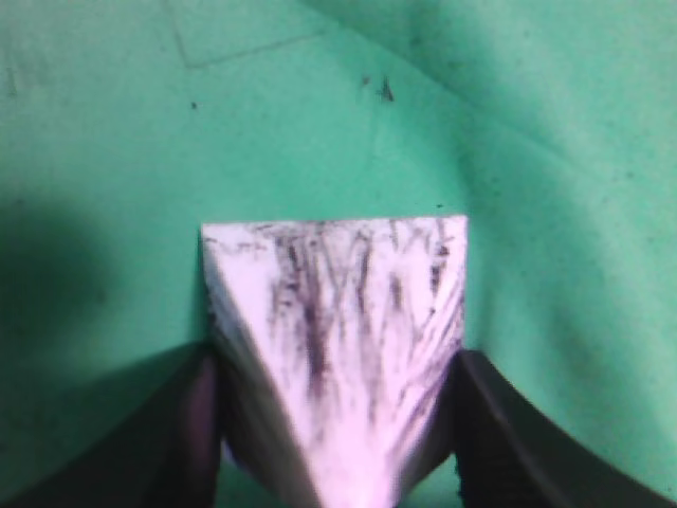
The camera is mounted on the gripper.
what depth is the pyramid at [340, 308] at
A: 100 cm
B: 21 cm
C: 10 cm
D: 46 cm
C
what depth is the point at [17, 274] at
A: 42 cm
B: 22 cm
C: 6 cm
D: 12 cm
D
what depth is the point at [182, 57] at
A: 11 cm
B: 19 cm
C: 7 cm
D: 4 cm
A
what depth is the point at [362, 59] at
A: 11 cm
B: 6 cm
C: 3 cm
A
